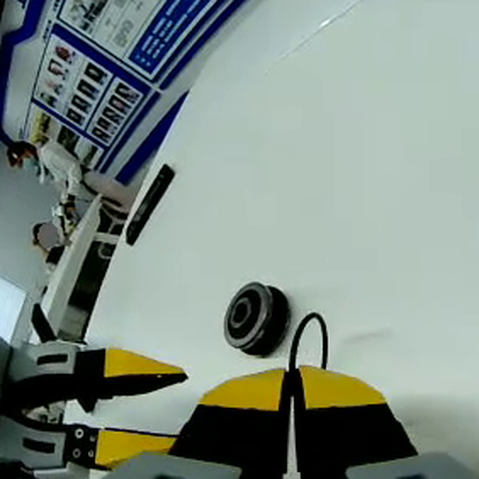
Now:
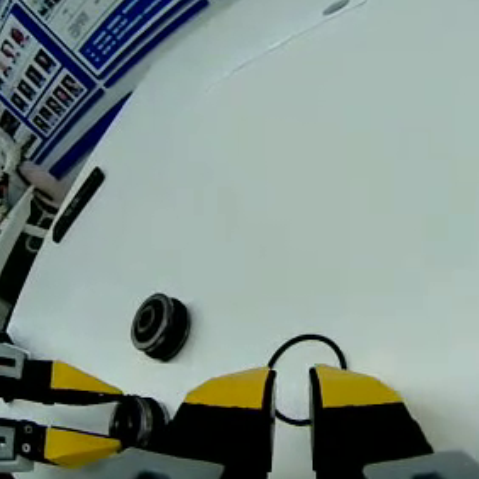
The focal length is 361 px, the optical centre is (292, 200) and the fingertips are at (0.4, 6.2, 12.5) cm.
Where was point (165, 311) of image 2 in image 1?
[263, 302]
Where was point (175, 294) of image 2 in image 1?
[271, 283]
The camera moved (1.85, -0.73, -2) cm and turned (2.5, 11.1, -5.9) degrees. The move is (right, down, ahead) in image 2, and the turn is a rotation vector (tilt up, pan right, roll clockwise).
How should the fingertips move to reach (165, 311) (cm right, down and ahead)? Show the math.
Match in image 1: (263, 302)
Lens distortion: too large to triangulate
Depth by eye: about 20.5 cm
Right of the camera: about -7.8 cm
Down from the camera: about 6.9 cm
Offset = (right, down, depth) - fingertips = (-7.8, 6.9, 20.5) - (0.4, 6.2, 12.5) = (-8.2, 0.7, 8.0) cm
Between the fingers? no
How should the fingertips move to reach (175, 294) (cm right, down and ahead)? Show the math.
Match in image 1: (271, 283)
Lens distortion: too large to triangulate
Depth by eye: about 24.1 cm
Right of the camera: about -8.3 cm
Down from the camera: about 6.7 cm
Offset = (right, down, depth) - fingertips = (-8.3, 6.7, 24.1) - (0.4, 6.2, 12.5) = (-8.7, 0.5, 11.6) cm
Between the fingers? no
